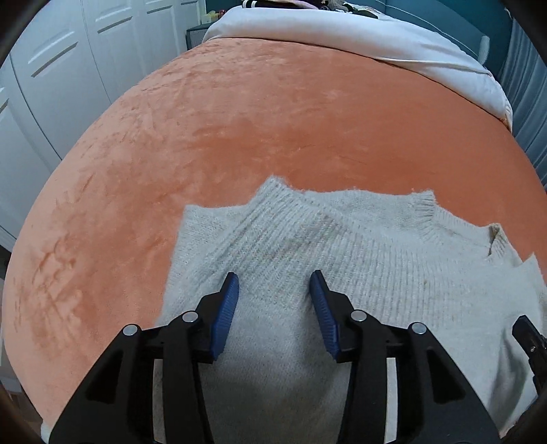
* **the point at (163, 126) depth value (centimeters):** 23.4
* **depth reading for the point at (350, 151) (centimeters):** 22.3
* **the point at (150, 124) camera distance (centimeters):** 23.7
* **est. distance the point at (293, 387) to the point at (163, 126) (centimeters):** 30.9
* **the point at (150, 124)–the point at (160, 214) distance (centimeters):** 16.4
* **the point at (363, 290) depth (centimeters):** 12.5
